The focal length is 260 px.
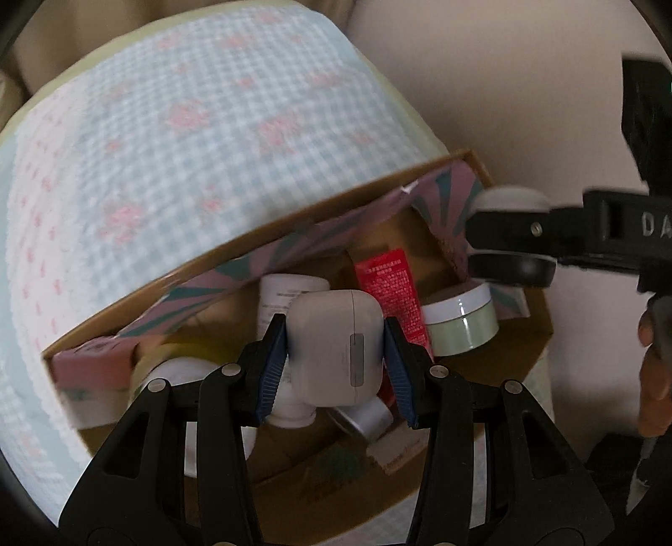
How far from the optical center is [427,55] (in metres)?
0.37

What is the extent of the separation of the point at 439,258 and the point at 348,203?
144 millimetres

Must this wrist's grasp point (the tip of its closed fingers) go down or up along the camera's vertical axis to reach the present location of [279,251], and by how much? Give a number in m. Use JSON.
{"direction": "up", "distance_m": 0.039}

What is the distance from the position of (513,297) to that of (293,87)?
1.008 ft

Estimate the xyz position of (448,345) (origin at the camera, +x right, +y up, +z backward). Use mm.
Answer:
(85, -65, -174)

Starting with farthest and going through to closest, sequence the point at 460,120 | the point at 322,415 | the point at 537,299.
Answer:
the point at 460,120
the point at 322,415
the point at 537,299

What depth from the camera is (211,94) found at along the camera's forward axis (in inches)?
8.65

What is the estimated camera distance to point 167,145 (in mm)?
197

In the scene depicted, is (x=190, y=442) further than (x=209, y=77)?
No

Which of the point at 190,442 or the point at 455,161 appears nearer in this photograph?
the point at 190,442

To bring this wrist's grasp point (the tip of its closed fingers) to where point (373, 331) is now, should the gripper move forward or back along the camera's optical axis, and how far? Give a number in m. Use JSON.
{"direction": "back", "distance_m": 0.031}

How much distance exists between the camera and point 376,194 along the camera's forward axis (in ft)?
0.46

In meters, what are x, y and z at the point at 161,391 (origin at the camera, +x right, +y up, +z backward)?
(-0.052, -0.040, -0.057)

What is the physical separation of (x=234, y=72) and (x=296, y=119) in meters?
0.11

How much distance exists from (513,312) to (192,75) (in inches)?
16.48

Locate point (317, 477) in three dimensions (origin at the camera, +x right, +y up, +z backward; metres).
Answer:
(-0.013, -0.160, -0.140)

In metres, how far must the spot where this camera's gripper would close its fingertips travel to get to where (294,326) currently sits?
0.04

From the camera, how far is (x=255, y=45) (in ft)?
0.82

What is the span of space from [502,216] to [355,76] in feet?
0.93

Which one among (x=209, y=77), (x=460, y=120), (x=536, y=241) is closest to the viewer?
(x=536, y=241)

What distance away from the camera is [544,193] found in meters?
0.33

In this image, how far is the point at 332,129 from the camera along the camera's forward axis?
245 millimetres

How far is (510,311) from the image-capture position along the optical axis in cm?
17.8

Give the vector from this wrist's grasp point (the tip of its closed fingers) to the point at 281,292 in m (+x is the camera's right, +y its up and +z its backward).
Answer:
(-0.033, 0.014, -0.025)

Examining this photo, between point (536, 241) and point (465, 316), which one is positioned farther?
point (465, 316)

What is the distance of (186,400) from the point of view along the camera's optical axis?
6.0 centimetres

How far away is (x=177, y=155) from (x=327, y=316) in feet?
0.71
